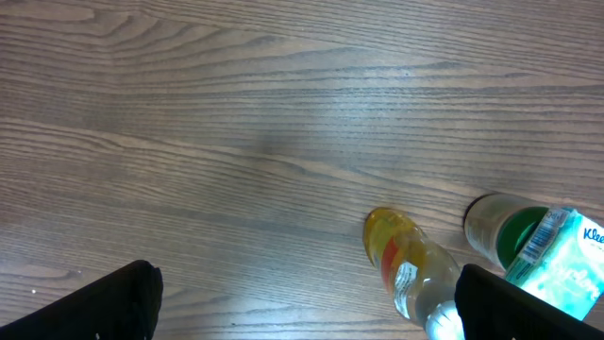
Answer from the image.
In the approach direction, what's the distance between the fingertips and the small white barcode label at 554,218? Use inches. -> 4.5
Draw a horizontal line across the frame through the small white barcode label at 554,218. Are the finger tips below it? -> Yes
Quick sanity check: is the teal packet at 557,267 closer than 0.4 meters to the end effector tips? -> Yes
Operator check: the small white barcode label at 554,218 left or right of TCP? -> right
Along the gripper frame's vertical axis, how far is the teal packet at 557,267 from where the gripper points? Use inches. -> down by 3.3
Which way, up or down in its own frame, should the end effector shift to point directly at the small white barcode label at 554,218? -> down
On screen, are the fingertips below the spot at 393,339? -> No
